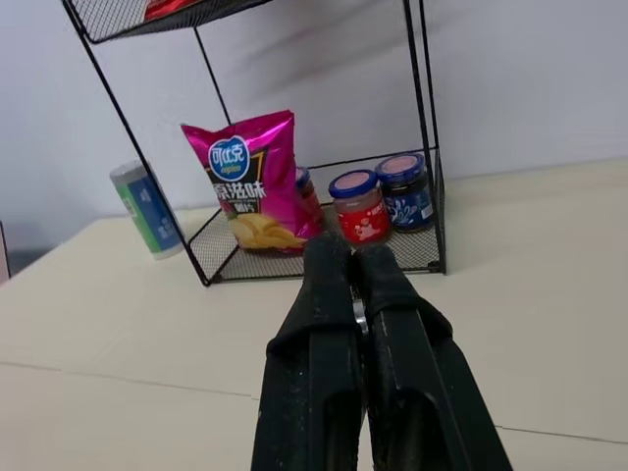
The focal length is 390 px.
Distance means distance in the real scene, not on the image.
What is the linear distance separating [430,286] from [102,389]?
0.343 meters

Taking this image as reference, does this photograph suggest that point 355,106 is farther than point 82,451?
Yes

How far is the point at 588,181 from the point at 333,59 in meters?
0.358

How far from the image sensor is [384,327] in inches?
2.55

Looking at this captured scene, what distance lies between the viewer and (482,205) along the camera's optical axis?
485 millimetres

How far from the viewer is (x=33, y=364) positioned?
1.497 feet

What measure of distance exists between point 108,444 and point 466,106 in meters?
0.546

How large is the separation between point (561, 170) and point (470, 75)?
174mm

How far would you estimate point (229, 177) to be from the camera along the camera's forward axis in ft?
1.410

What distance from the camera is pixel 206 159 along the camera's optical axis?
1.430 feet

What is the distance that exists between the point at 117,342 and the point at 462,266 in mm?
394

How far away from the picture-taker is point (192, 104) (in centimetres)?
63.9

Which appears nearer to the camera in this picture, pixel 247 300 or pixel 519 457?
pixel 519 457

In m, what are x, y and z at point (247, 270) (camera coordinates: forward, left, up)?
(0.507, 0.081, -0.046)

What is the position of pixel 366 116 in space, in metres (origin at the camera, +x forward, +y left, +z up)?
(0.555, -0.080, 0.170)

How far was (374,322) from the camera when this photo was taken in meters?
0.068

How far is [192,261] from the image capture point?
0.479m

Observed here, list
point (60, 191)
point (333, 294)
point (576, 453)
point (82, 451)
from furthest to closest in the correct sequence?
point (60, 191), point (82, 451), point (576, 453), point (333, 294)

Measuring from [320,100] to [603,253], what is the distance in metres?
0.394

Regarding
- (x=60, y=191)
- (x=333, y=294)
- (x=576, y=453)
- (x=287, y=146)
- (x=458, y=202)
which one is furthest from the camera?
(x=60, y=191)

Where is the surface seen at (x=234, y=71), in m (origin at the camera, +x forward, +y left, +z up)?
(0.583, 0.115, 0.247)

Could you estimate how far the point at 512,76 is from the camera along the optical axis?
1.569 feet

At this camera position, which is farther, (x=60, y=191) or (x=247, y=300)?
(x=60, y=191)
